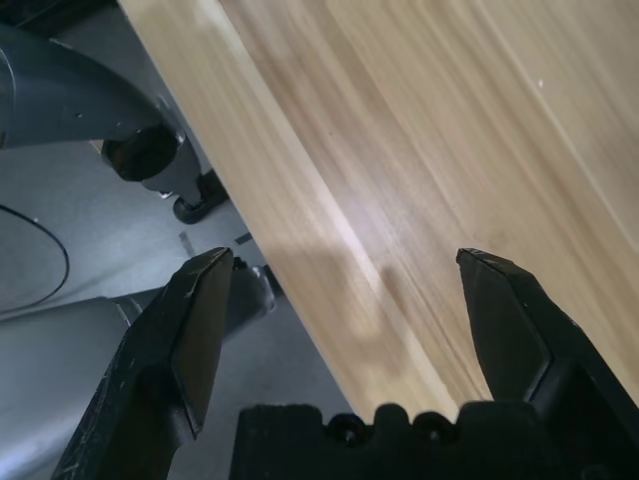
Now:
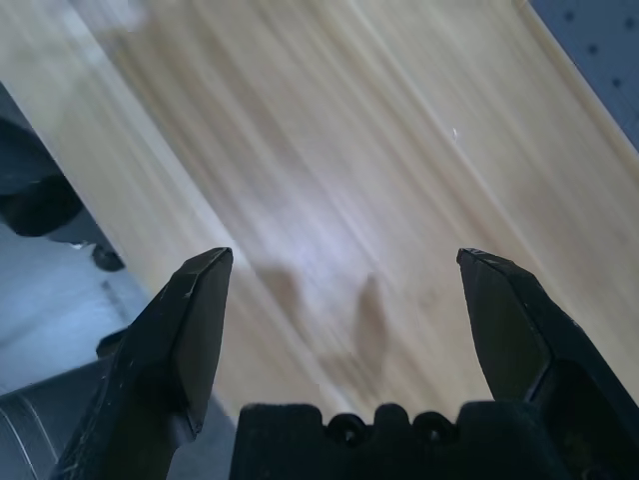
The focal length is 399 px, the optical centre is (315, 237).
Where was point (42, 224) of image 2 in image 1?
[140, 170]
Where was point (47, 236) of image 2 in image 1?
[143, 183]
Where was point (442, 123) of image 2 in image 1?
[527, 74]
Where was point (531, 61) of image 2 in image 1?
[634, 9]
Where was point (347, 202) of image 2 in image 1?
[427, 146]
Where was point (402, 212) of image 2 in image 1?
[479, 158]
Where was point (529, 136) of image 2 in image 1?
[620, 89]
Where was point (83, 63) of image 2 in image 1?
[200, 14]
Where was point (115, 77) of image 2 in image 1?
[226, 26]
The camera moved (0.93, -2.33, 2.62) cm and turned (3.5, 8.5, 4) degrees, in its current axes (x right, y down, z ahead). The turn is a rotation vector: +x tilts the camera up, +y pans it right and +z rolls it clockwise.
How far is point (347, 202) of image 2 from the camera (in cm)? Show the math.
In image 1: (427, 146)
Lens distortion: small
With the camera's turn undone = (427, 146) rotated by (-3.5, -8.5, -4) degrees = (359, 168)
Disparity in y = 168 − 202 = -34 px
Pixels from centre = 168 − 237 = -69 px
Depth = (focal length × move down − pixels from centre × move ahead) ÷ disparity = (399 × (-2.33) − (-69) × 2.62) ÷ (-34) = (-929.67 − (-180.78)) ÷ (-34) = -748.89 ÷ (-34) = 22.0 cm
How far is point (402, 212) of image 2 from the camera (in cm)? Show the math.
In image 1: (479, 158)
Lens distortion: small
With the camera's turn undone = (479, 158) rotated by (-3.5, -8.5, -4) degrees = (407, 178)
Disparity in y = 178 − 212 = -34 px
Pixels from centre = 178 − 237 = -59 px
Depth = (focal length × move down − pixels from centre × move ahead) ÷ disparity = (399 × (-2.33) − (-59) × 2.62) ÷ (-34) = (-929.67 − (-154.58)) ÷ (-34) = -775.09 ÷ (-34) = 22.8 cm
